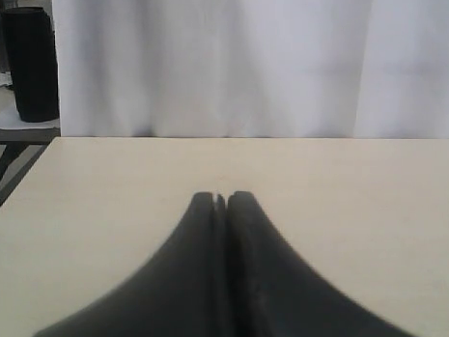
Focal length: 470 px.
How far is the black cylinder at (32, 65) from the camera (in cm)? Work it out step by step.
True span ≈ 17.6 cm
Opposite edges: (24, 7), (41, 121)
Apparent span = √((41 - 24)² + (121 - 7)²) = 115 px
Depth = focal length · true span / apparent span = 470 · 17.6 / 115 = 71.9 cm
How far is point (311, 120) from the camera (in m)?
0.699
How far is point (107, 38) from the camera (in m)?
0.634
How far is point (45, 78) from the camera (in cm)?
74.2
